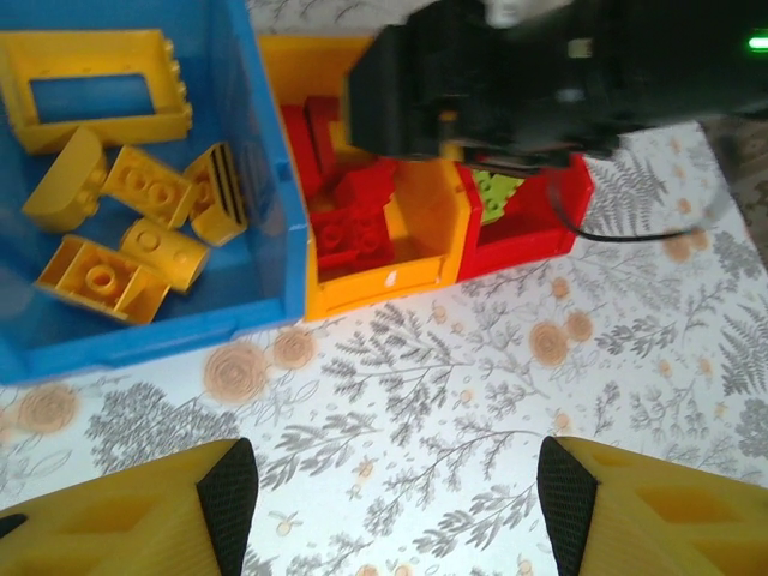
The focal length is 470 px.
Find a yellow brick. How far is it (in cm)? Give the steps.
Position in the image: (150, 180)
Edges: (113, 167), (190, 209)
Apparent size = √((190 − 113)² + (209 − 167)²) = 88 px
Physical size ≈ 5.3 cm
Depth = focal length × physical size / apparent size = 470 × 5.3 / 88 = 28.3 cm
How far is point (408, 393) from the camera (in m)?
0.351
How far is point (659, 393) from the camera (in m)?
0.440
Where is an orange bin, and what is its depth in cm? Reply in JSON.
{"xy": [384, 283], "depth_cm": 32.5}
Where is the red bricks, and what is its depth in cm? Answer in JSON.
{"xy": [348, 222], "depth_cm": 32.0}
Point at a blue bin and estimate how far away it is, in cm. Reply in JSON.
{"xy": [145, 324], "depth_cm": 27.0}
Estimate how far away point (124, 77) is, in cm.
32.9
